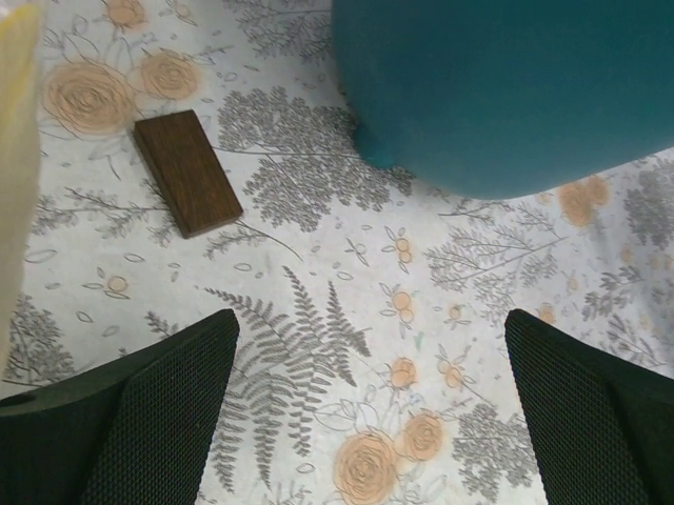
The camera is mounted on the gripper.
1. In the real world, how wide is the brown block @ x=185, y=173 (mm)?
~32mm
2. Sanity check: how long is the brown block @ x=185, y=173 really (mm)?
~61mm
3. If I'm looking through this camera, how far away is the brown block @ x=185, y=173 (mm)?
~220mm
